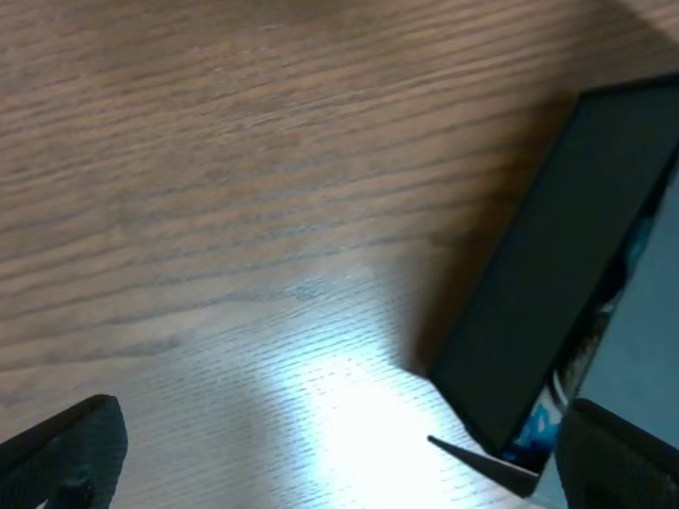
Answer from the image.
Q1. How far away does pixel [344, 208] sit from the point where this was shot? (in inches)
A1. Pixel [344, 208] sits about 9.8in away.

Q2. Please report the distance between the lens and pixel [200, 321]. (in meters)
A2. 0.248m.

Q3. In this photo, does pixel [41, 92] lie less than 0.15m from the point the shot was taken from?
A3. no

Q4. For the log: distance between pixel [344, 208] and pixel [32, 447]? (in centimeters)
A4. Estimated: 19.3cm.

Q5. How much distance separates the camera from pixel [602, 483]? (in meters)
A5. About 0.079m.

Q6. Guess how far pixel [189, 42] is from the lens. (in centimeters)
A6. Looks like 21.9cm.

